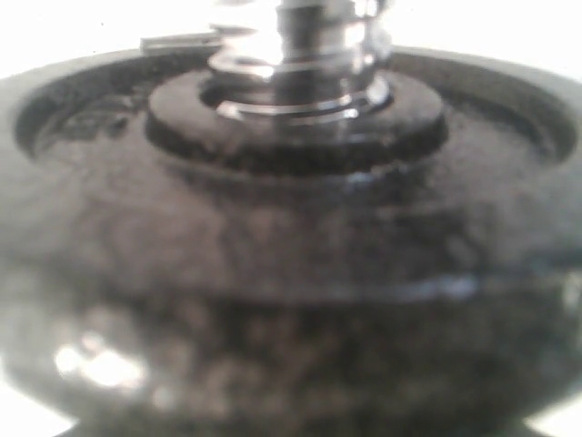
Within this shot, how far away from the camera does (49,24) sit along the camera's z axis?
0.518 ft

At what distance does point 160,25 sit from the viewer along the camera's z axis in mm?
167

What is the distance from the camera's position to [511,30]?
0.190 m

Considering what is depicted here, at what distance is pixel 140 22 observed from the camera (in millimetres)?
165

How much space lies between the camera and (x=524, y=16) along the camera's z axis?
19.1cm

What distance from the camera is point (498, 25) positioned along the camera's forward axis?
0.190 meters

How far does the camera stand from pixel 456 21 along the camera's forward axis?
18.6cm
